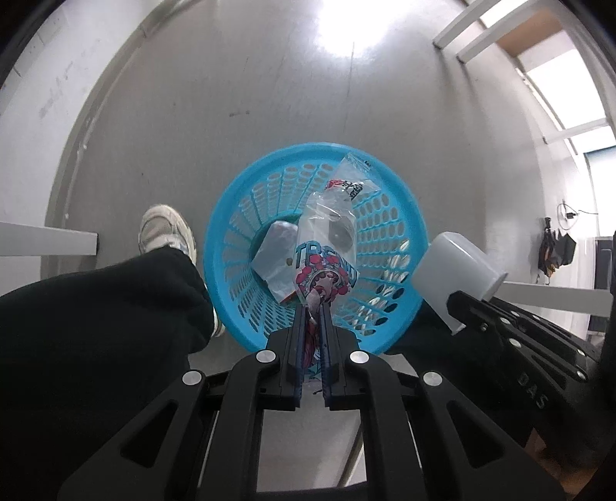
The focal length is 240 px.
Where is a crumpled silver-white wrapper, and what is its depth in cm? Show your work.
Position in the image: (275, 262)
Edge pixels: (273, 297), (274, 221)
Apparent size = sqrt((274 - 273)^2 + (297 - 221)^2) = 76 px
Physical size ≈ 13.9 cm
Distance from the camera = focal length * physical size / apparent size = 240 * 13.9 / 76 = 43.9 cm
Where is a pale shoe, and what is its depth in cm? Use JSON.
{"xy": [166, 231], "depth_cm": 36.0}
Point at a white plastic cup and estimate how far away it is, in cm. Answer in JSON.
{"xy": [454, 269], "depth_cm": 13.7}
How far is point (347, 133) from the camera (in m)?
0.51
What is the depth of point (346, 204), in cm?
17.7
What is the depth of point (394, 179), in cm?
26.2
